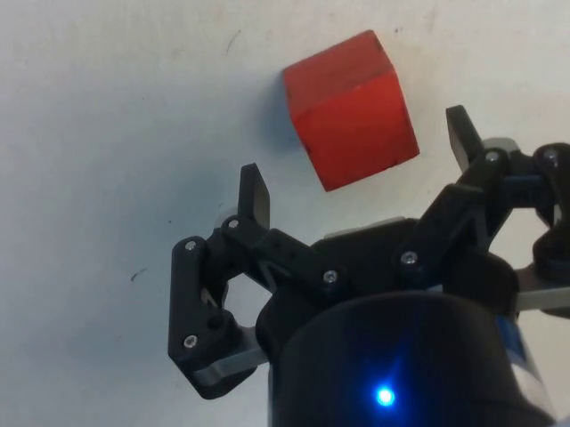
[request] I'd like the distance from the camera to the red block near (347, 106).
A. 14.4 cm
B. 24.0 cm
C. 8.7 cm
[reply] B
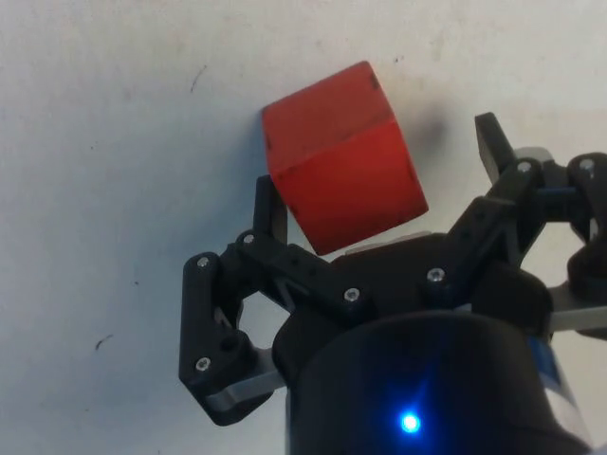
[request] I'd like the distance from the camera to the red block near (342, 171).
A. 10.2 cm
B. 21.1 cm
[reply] B
